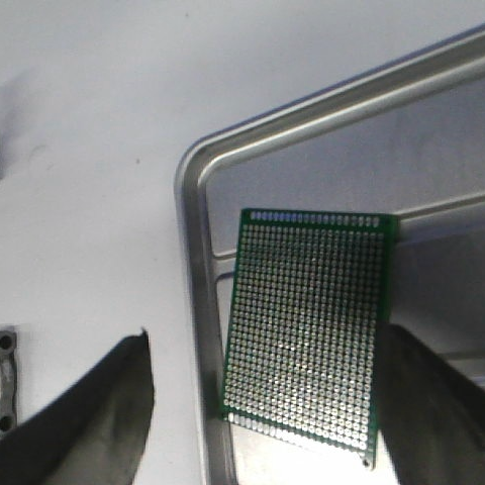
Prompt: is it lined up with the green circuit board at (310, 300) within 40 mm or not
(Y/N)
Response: Y

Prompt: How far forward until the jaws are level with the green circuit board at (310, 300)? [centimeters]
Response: Counting only the direction the gripper points, the green circuit board at (310, 300) is ahead of the jaw tips by 5.5 cm.

